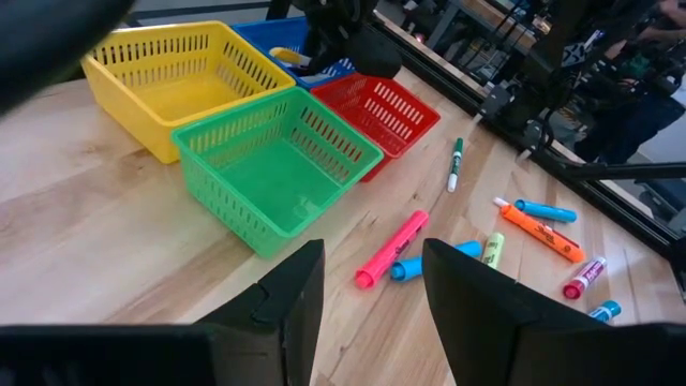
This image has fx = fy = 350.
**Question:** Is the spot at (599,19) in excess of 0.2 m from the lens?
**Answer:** Yep.

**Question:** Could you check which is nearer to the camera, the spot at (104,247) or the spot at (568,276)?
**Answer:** Pretty sure it's the spot at (104,247).

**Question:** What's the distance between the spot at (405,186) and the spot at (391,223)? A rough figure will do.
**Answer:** My estimate is 0.07 m.

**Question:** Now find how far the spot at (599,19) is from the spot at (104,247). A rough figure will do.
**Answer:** My estimate is 0.64 m.

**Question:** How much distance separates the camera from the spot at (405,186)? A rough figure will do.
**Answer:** Approximately 0.41 m.

